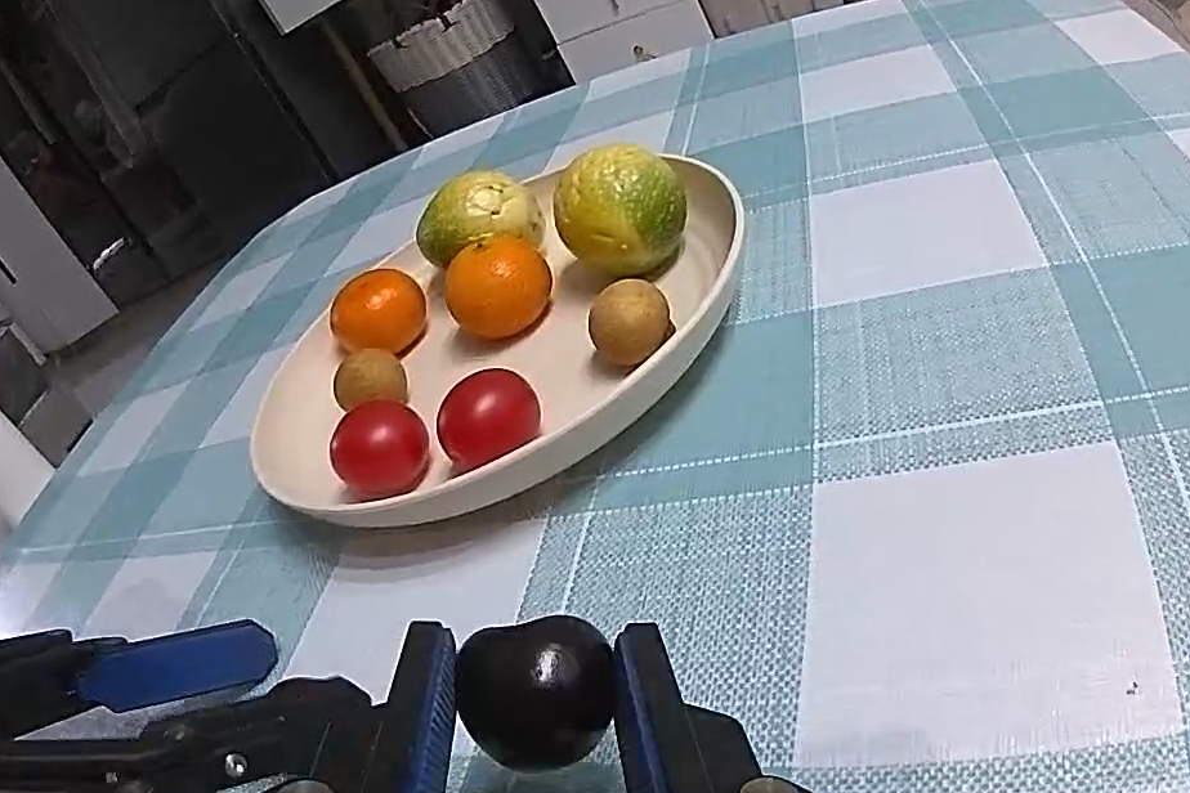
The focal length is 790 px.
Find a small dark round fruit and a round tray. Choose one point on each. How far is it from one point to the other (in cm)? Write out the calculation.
Small dark round fruit: at (532, 685), depth ~ 11.2 cm
Round tray: at (554, 354), depth ~ 26.1 cm
Offset across the image ~ 6.8 cm
Depth offset = 26.1 - 11.2 = 14.9 cm
Straight-line distance = sqrt(offset across the image**2 + depth offset**2) = sqrt(6.8**2 + 14.9**2) = 16.4 cm
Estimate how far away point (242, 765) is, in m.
0.152
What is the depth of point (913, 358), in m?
0.186
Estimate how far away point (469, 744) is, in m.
0.168
